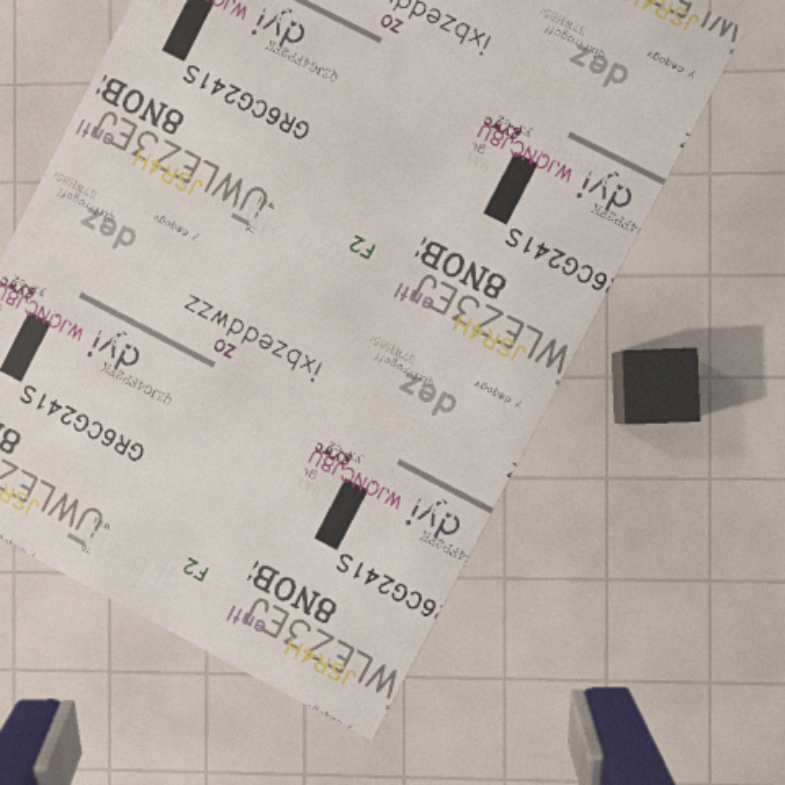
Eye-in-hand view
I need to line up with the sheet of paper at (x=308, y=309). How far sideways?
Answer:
1.5cm to the left
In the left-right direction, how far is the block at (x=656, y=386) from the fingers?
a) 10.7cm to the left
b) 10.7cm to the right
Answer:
b
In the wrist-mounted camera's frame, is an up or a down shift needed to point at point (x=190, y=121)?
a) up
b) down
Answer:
a
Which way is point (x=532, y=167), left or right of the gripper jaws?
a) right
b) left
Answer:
a
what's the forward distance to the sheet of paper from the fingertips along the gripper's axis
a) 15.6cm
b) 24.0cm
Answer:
b
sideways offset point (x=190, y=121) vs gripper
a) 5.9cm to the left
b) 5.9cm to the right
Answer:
a
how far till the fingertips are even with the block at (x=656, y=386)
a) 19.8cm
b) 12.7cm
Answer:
a
